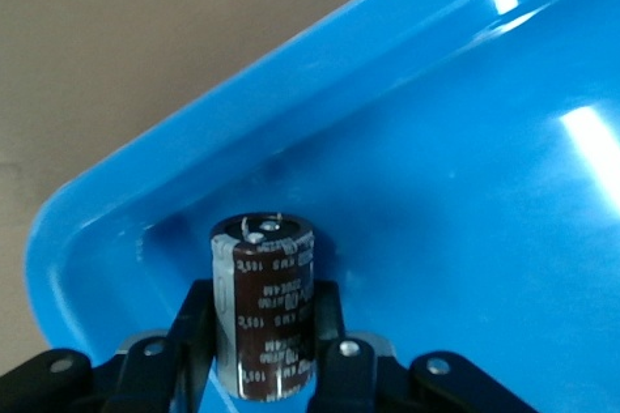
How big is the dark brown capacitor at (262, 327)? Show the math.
Actual span ≈ 5.2 cm
Opposite edges: (262, 213), (262, 401)
Span in the image = 401 - 213 = 188 px
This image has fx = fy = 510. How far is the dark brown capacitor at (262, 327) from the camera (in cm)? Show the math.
Depth = focal length * actual span / span in the image = 510 * 5.2 / 188 = 14.1 cm
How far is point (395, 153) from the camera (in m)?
0.149
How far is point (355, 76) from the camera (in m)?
0.122
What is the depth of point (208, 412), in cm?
17.3
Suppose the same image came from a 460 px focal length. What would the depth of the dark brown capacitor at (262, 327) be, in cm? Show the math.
Depth = focal length * actual span / span in the image = 460 * 5.2 / 188 = 12.7 cm
